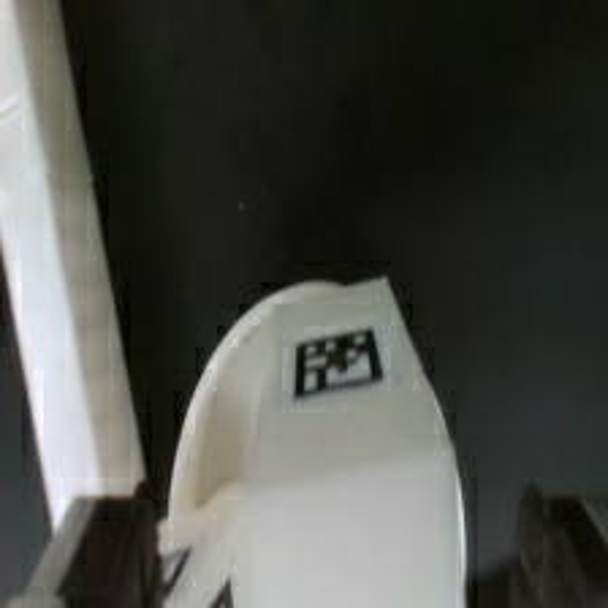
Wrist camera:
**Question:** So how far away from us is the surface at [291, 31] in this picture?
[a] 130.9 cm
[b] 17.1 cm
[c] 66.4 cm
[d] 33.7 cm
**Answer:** b

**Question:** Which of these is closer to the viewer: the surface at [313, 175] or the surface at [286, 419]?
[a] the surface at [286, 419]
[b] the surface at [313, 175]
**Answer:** a

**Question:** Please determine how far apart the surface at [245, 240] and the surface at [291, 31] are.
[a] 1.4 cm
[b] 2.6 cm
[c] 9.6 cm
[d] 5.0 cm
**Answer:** d

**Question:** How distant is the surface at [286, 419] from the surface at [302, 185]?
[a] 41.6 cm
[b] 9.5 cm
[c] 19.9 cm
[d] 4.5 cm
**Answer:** b

